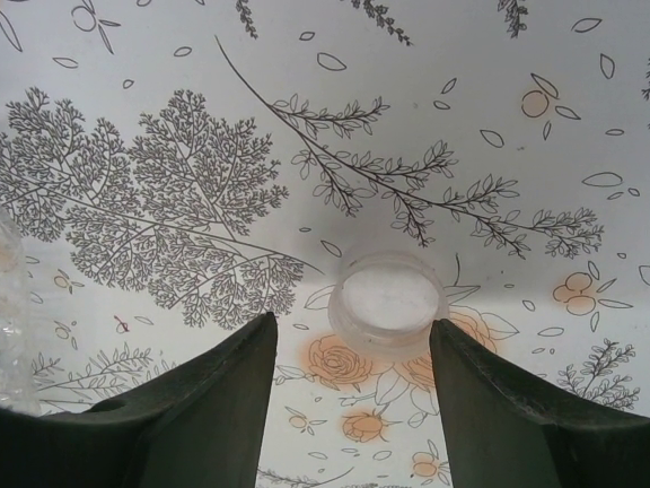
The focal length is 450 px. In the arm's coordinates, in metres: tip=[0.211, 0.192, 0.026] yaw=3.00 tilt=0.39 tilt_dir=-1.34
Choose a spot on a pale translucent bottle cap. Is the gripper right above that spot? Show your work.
Pale translucent bottle cap: at (386, 298)
Going straight down, the gripper lands at: (360, 299)
Offset right in the image ≈ 0.009 m
Offset up in the image ≈ 0.000 m
Image right, in the arm's axes = (cos(yaw), sin(yaw)) = (cos(3.00), sin(3.00)) = (-0.990, 0.141)
Image up, in the arm's axes = (-sin(yaw), cos(yaw)) = (-0.141, -0.990)
Move = offset right × image right + offset up × image up = 0.009 × (-0.990, 0.141) + 0.000 × (-0.141, -0.990) = (-0.009, 0.001) m
Goal = tip + move = (0.211, 0.192) + (-0.009, 0.001) = (0.202, 0.193) m
Distance to move = √((-0.009)² + 0.001²) = 0.009 m
Lined up (within 0.02 m)? 0.009 < 0.02, so yes
